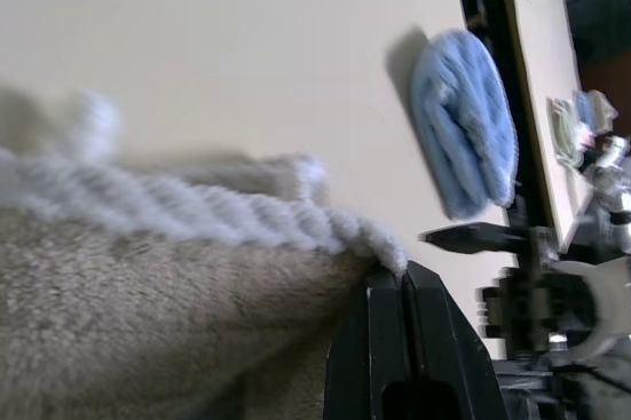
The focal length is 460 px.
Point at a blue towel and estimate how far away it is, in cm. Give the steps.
Position in the image: (466, 133)
Endpoints: (437, 37), (488, 200)
Span in the image = √((488 − 437)² + (200 − 37)²) = 171 px
Real span ≈ 14.9 cm
Depth = focal length × real span / span in the image = 460 × 14.9 / 171 = 40.1 cm
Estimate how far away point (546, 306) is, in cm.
26.4
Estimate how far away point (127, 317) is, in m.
0.12
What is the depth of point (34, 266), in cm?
10.8
